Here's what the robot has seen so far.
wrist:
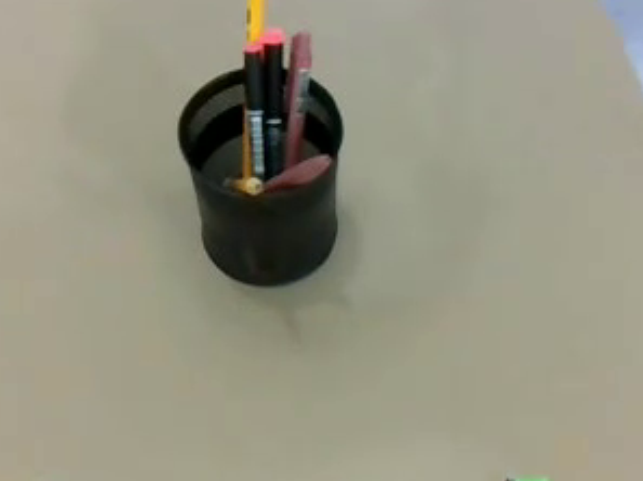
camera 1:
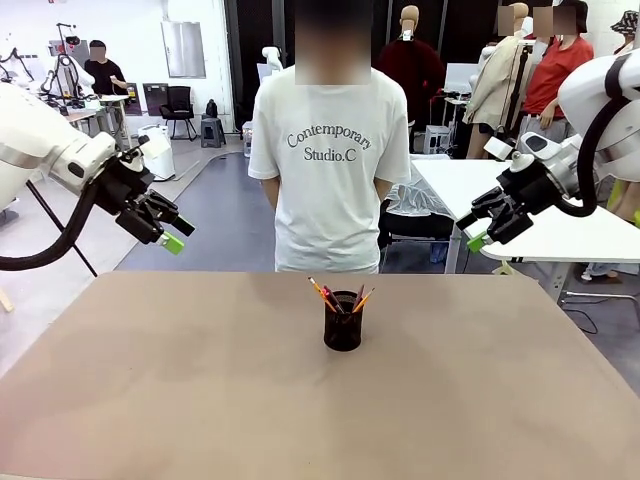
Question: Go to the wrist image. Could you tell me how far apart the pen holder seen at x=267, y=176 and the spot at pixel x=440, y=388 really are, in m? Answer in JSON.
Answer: {"value_m": 0.150}

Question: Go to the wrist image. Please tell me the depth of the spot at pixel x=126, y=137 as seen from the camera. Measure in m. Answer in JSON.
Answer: {"value_m": 0.509}

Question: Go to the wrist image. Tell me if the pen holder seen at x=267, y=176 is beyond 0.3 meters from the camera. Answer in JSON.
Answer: {"value": true}

